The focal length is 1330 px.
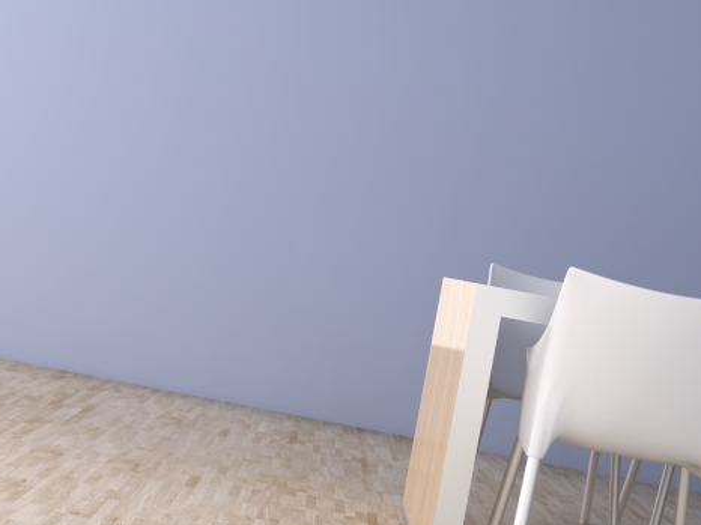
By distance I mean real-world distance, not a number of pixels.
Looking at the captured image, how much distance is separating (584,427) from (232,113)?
3.25 meters

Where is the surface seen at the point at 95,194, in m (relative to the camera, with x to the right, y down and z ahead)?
(-1.14, -0.30, 5.90)

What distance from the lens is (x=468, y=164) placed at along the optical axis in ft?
19.4

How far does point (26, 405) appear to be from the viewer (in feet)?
15.4

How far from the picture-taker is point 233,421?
5.30 m

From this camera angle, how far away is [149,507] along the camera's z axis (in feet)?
11.2

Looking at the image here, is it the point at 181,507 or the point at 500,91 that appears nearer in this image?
the point at 181,507

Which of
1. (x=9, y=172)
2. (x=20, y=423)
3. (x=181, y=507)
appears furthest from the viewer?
(x=9, y=172)

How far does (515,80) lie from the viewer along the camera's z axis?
592cm

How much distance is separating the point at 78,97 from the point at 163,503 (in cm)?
285

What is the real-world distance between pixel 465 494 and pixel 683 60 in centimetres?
328

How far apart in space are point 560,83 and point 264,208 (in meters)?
1.41

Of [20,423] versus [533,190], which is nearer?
[20,423]

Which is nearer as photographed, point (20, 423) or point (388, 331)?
point (20, 423)

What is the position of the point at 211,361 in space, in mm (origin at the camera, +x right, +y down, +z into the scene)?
(-619, 441, 5904)

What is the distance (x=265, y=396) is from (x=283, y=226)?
2.48ft

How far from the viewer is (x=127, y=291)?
5.90m

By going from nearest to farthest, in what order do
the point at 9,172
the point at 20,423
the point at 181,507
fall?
the point at 181,507
the point at 20,423
the point at 9,172

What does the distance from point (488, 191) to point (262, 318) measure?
114cm

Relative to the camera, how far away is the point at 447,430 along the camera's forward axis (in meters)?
3.27

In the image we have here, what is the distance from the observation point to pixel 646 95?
5.92m

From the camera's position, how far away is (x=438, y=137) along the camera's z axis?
5911 mm

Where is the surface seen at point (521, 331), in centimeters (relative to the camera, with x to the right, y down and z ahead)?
(56, 23, 445)
